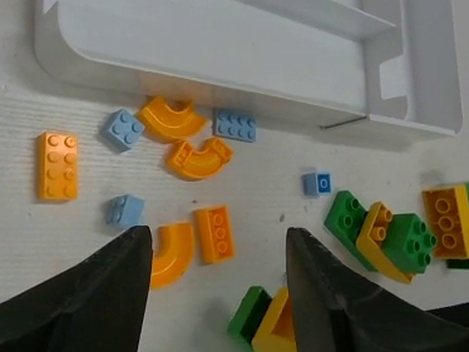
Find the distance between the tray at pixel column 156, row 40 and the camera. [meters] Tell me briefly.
About 0.28 meters.

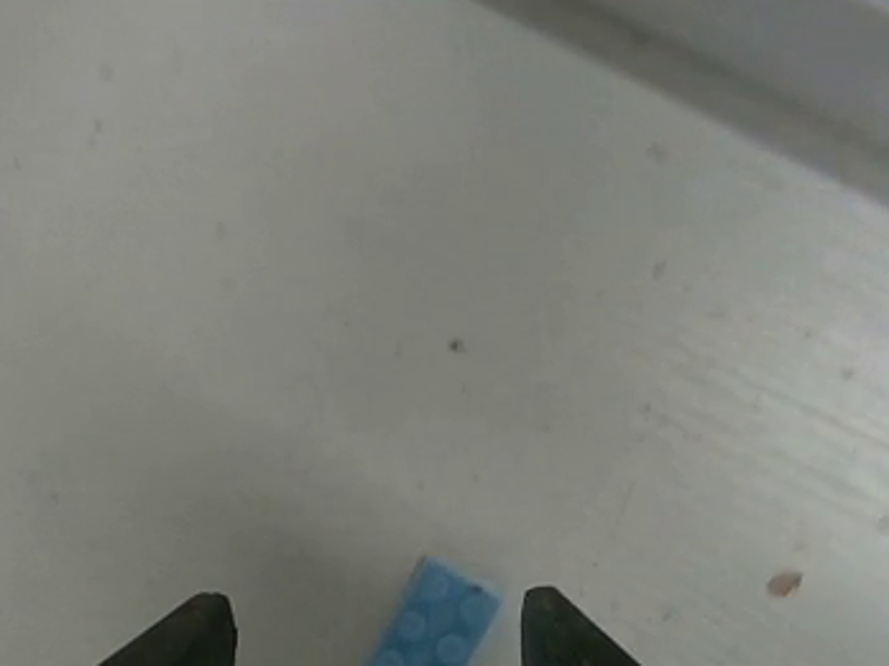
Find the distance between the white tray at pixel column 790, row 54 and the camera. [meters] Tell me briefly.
About 0.17 meters.

